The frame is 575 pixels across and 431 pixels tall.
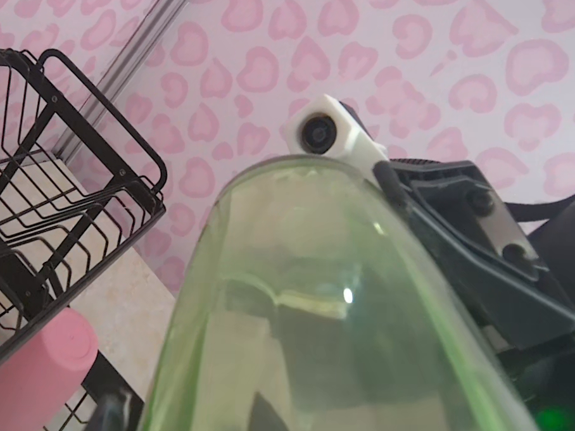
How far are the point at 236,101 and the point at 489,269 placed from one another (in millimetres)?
624

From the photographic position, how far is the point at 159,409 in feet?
0.23

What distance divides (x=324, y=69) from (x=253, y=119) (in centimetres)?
13.5

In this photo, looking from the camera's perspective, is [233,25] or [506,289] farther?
[233,25]

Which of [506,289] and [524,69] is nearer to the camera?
[506,289]

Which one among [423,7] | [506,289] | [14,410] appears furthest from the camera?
[423,7]

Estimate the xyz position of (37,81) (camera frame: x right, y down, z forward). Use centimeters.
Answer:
(-23.8, -12.0, 35.5)

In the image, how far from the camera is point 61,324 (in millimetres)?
351

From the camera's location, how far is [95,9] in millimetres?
540

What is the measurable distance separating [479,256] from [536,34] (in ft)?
2.08

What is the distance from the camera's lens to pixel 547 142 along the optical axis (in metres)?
0.70

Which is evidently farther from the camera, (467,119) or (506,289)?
(467,119)

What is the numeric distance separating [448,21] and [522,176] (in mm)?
234

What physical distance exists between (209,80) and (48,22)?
29.3 cm

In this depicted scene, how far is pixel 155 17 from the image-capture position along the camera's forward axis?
2.193ft

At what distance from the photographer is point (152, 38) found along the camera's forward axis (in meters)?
0.68

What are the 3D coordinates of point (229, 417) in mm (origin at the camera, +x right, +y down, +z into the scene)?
(-9, 28, 66)

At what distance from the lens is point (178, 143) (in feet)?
2.46

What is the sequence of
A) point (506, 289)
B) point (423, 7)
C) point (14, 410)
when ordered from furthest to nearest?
point (423, 7)
point (14, 410)
point (506, 289)

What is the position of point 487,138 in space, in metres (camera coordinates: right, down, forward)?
(0.278, -0.109, 0.708)

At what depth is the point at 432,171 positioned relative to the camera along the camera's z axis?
0.17 meters

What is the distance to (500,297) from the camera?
0.15 m

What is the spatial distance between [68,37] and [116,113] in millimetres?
276
